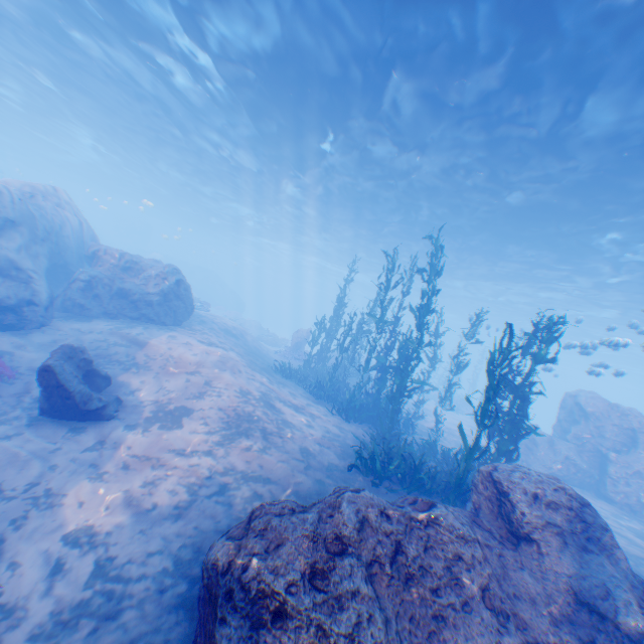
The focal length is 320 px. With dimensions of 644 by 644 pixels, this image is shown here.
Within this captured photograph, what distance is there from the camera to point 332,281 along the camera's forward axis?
6100 cm

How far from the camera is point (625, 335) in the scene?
107 feet

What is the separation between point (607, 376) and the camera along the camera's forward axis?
60906mm

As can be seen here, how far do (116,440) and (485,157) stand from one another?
17.2m

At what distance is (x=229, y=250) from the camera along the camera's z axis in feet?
218

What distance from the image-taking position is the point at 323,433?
10.1 meters

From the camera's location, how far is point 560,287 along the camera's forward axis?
1024 inches

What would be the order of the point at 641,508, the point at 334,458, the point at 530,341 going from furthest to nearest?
1. the point at 641,508
2. the point at 530,341
3. the point at 334,458

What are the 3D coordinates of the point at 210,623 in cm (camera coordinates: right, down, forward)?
(-117, 317, 339)

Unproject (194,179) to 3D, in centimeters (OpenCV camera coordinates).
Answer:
(-1217, -1362, 3080)

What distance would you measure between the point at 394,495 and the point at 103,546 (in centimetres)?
574

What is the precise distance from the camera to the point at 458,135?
44.8ft

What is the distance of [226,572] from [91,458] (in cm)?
489

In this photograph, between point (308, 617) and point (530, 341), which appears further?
point (530, 341)

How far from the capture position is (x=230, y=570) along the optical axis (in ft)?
12.1

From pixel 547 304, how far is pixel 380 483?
1248 inches

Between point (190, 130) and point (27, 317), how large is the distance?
16.3m

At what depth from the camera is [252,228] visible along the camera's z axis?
42250mm

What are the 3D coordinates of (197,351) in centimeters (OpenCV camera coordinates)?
(-456, 109, 1182)

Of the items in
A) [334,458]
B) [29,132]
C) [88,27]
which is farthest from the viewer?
[29,132]

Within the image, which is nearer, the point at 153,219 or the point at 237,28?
the point at 237,28

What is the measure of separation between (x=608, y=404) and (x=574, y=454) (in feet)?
10.7

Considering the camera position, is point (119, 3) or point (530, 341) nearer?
point (530, 341)
